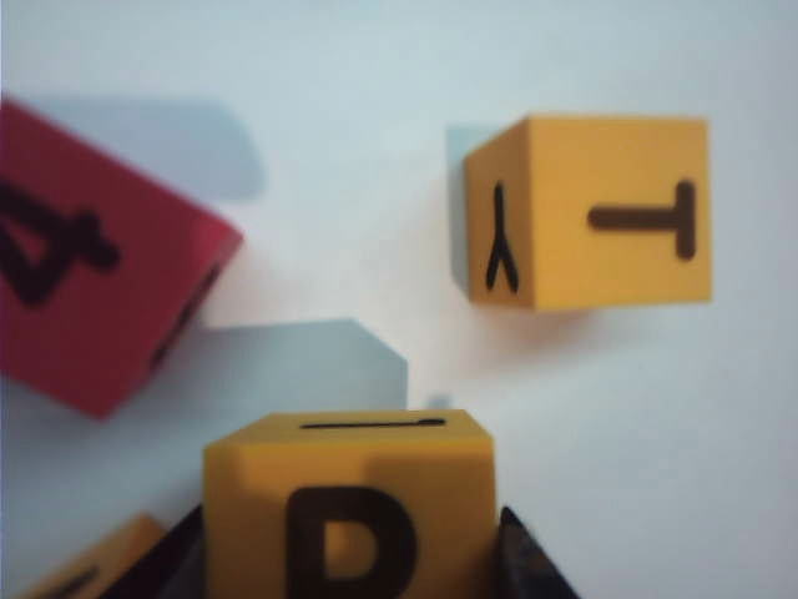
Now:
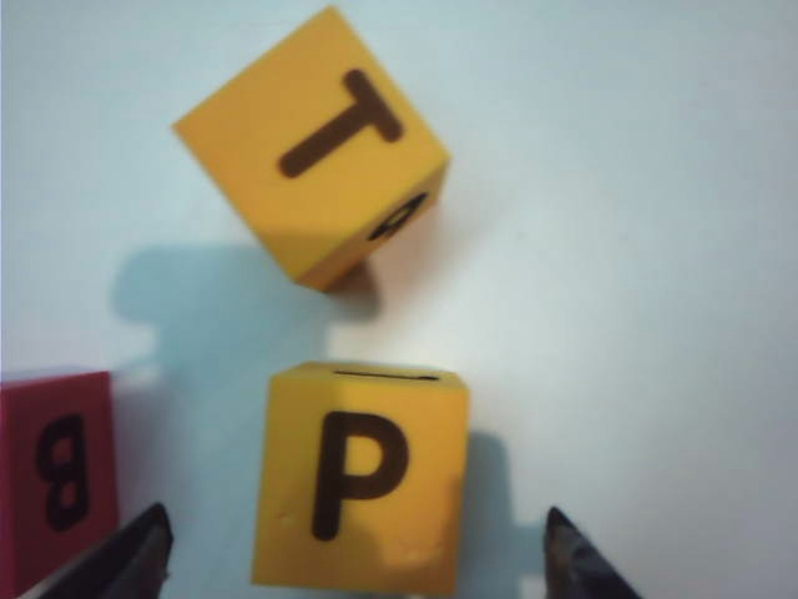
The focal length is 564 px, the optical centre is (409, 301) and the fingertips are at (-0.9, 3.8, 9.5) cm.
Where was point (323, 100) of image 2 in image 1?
[653, 187]
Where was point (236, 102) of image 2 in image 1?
[591, 137]
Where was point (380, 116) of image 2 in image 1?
[685, 232]
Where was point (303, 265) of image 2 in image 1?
[553, 308]
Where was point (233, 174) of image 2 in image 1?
[550, 193]
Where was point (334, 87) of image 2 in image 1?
[668, 184]
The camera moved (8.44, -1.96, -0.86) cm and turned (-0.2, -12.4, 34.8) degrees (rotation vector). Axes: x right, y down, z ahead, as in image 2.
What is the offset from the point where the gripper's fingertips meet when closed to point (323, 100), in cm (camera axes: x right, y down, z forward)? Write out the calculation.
Match in image 1: (653, 187)
Lens distortion: small
With the camera's turn undone = (653, 187) rotated by (0.2, 12.4, -34.8) degrees = (679, 2)
Parallax in x = 679 − 323 = 356 px
Pixels from centre = 679 − 409 = 270 px
Depth = (focal length × move right − pixels from centre × move ahead) / parallax = (564 × 8.44 − 270 × (-0.86)) / 356 = (4760.16 − (-232.2)) / 356 = 4992.36 / 356 = 14.0 cm
Right of the camera = (x − centre x) × depth / focal length = (323 − 409) × 14.0 / 564 = -2.1 cm
Down from the camera = (y − centre y) × depth / focal length = (100 − 301) × 14.0 / 564 = -5.0 cm
From the fingertips = (right, down, depth) − fingertips = (-2.1, -5.0, 14.0) − (-0.9, 3.8, 9.5) = (-1.2, -8.8, 4.5) cm
Between the fingers? no
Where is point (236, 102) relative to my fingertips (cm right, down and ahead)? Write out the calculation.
Match in image 1: (591, 137)
Lens distortion: small
With the camera's turn undone = (591, 137) rotated by (0.2, 12.4, -34.8) degrees = (587, 5)
Parallax in x = 587 − 236 = 351 px
Pixels from centre = 587 − 409 = 178 px
Depth = (focal length × move right − pixels from centre × move ahead) / parallax = (564 × 8.44 − 178 × (-0.86)) / 351 = (4760.16 − (-153.08)) / 351 = 4913.24 / 351 = 14.0 cm
Right of the camera = (x − centre x) × depth / focal length = (236 − 409) × 14.0 / 564 = -4.3 cm
Down from the camera = (y − centre y) × depth / focal length = (102 − 301) × 14.0 / 564 = -4.9 cm
From the fingertips = (right, down, depth) − fingertips = (-4.3, -4.9, 14.0) − (-0.9, 3.8, 9.5) = (-3.4, -8.7, 4.5) cm
Between the fingers? no
